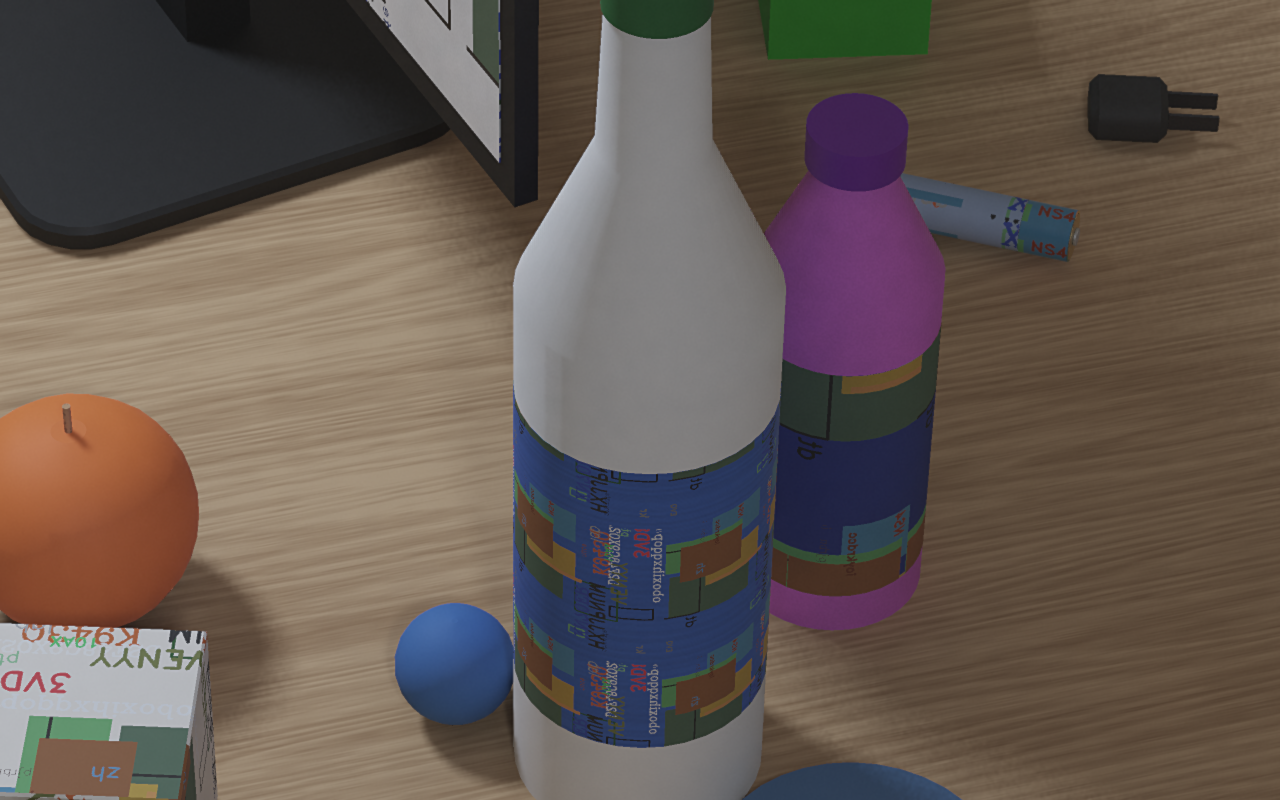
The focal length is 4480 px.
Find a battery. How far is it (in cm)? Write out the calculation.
Position in the image: (995, 218)
Endpoints: (982, 243), (992, 192)
Apparent size = √((992 - 982)² + (243 - 192)²) = 52 px
Real size ≈ 1.8 cm
Depth = focal length × real size / apparent size = 4480 × 1.8 / 52 = 155.1 cm
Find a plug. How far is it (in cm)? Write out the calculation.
Position in the image: (1143, 109)
Endpoints: (1151, 142), (1155, 77)
Apparent size = √((1155 - 1151)² + (142 - 77)²) = 65 px
Real size ≈ 2.4 cm
Depth = focal length × real size / apparent size = 4480 × 2.4 / 65 = 165.4 cm
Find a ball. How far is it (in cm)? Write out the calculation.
Position in the image: (455, 664)
Endpoints: (454, 603), (454, 724)
Apparent size = 724 - 603 = 121 px
Real size ≈ 3.7 cm
Depth = focal length × real size / apparent size = 4480 × 3.7 / 121 = 137.0 cm
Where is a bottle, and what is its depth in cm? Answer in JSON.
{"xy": [854, 372], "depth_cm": 133.9}
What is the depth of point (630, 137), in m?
1.19
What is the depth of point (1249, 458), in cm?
147.5
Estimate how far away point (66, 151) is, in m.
1.57
